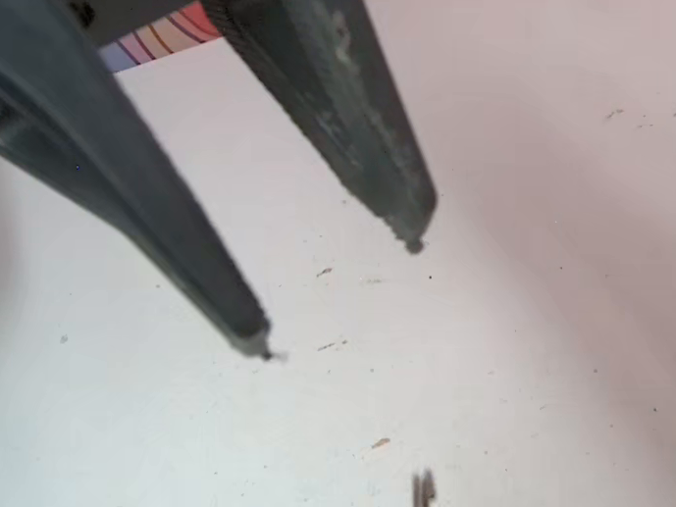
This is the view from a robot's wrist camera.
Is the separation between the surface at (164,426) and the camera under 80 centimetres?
yes

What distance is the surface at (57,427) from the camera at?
approximately 39.5 centimetres

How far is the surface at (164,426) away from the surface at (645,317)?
approximately 28.3 centimetres

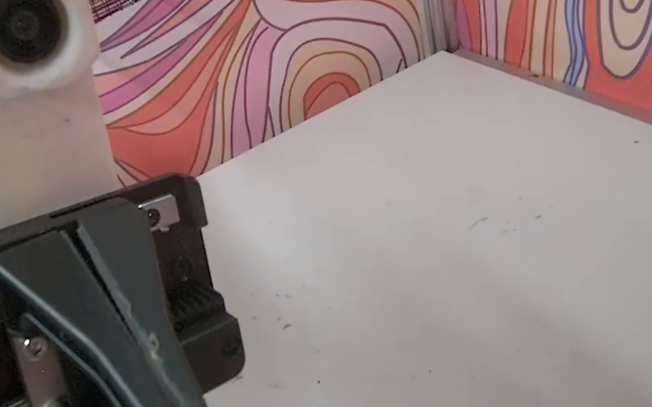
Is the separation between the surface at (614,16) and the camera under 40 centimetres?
no

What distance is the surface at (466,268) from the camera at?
approximately 53.1 centimetres

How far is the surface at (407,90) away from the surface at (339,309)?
approximately 37.7 centimetres

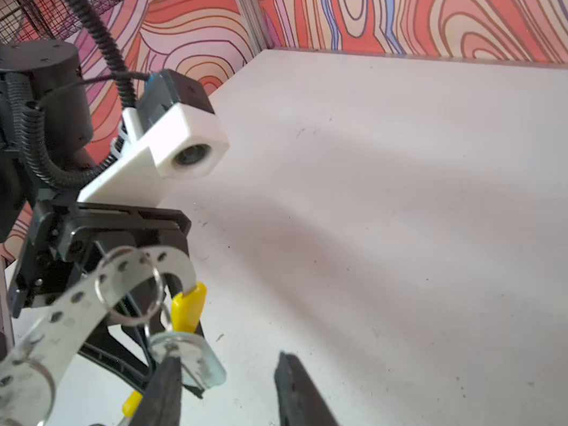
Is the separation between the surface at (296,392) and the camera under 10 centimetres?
yes

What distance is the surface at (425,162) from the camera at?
approximately 45.2 centimetres

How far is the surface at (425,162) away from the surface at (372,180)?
approximately 6.2 centimetres

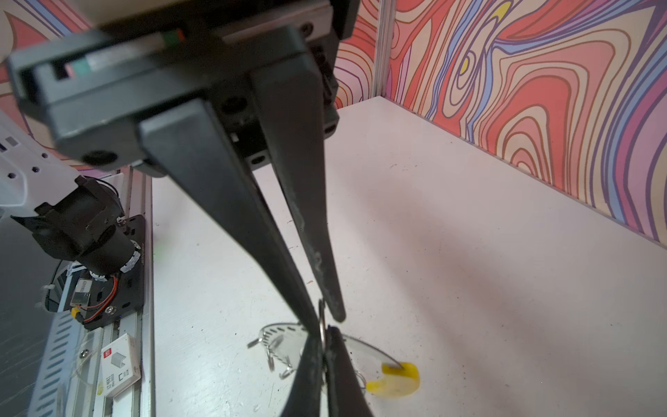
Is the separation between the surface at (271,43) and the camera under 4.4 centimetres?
no

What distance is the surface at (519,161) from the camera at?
approximately 51.6 centimetres

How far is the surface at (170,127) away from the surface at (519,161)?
approximately 66.9 centimetres

